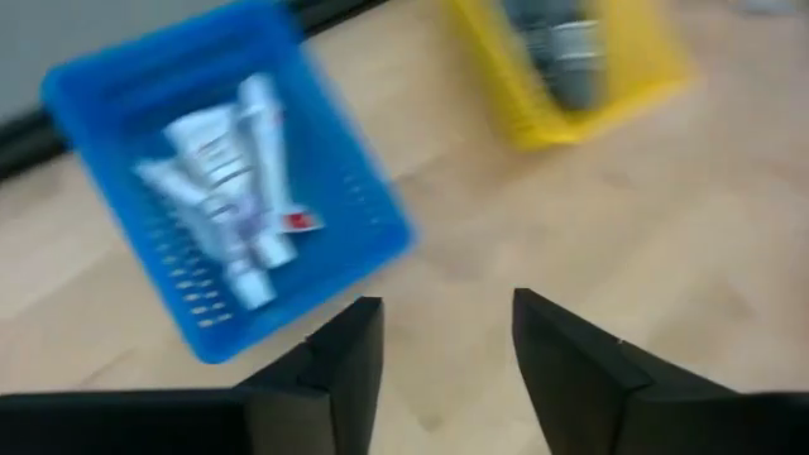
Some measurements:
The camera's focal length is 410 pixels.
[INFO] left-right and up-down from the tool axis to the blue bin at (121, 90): Left by 15.5 cm, then up by 5.3 cm.
